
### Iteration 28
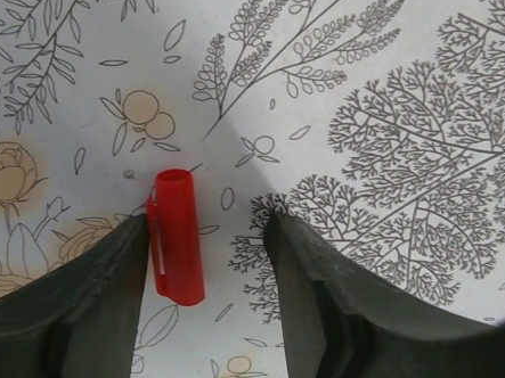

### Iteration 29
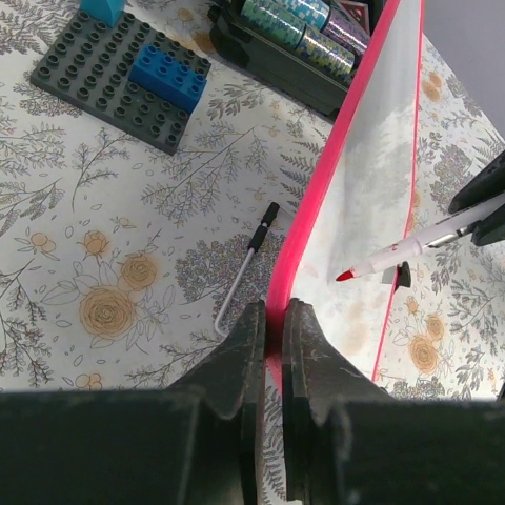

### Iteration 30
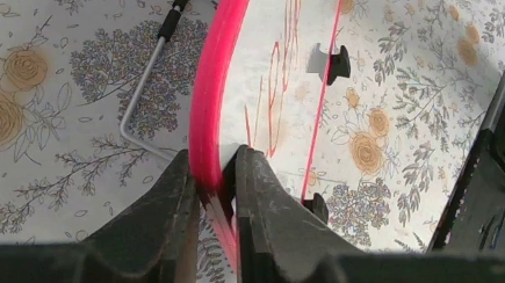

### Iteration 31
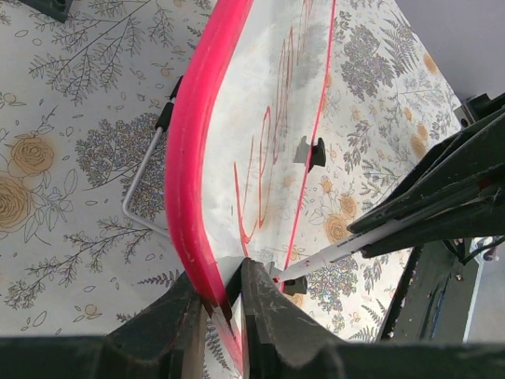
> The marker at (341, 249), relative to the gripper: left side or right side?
right
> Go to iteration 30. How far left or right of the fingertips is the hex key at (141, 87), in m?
0.063 meters left
